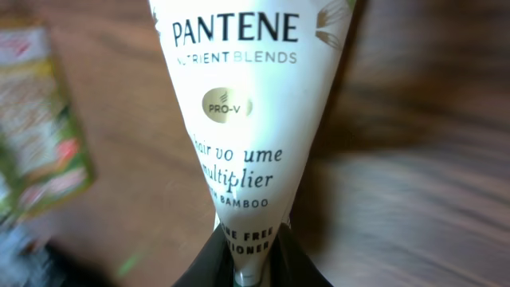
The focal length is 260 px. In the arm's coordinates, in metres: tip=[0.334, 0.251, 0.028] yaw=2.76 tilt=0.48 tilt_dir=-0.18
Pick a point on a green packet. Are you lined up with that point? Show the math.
Green packet: pixel (43, 143)
Where the gripper would land: (287, 182)
Offset right in the image ≈ -0.178 m
Offset up in the image ≈ -0.015 m, after correcting for the viewing angle (in raw pixels, the point is above the landing spot)
Image right, in the arm's axes = (cos(yaw), sin(yaw)) = (cos(2.76), sin(2.76)) = (-0.928, 0.372)
Image up, in the arm's axes = (-sin(yaw), cos(yaw)) = (-0.372, -0.928)
Move = offset right × image right + offset up × image up = -0.178 × (-0.928, 0.372) + (-0.015) × (-0.372, -0.928) = (0.171, -0.052) m
Goal = tip + move = (0.334, 0.251) + (0.171, -0.052) = (0.505, 0.199) m
Length of the move = √(0.171² + (-0.052)²) = 0.179 m
Lined up (within 0.02 m)? 0.179 ≥ 0.02, so no
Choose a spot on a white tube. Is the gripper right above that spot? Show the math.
White tube: pixel (252, 50)
Where the gripper would land: (287, 182)
Offset right in the image ≈ 0.000 m
Offset up in the image ≈ 0.066 m
Image right, in the arm's axes = (cos(yaw), sin(yaw)) = (cos(2.76), sin(2.76)) = (-0.928, 0.372)
Image up, in the arm's axes = (-sin(yaw), cos(yaw)) = (-0.372, -0.928)
Move = offset right × image right + offset up × image up = 0.000 × (-0.928, 0.372) + 0.066 × (-0.372, -0.928) = (-0.025, -0.061) m
Goal = tip + move = (0.334, 0.251) + (-0.025, -0.061) = (0.309, 0.190) m
Length of the move = √((-0.025)² + (-0.061)²) = 0.066 m
Lined up (within 0.02 m)? 0.066 ≥ 0.02, so no
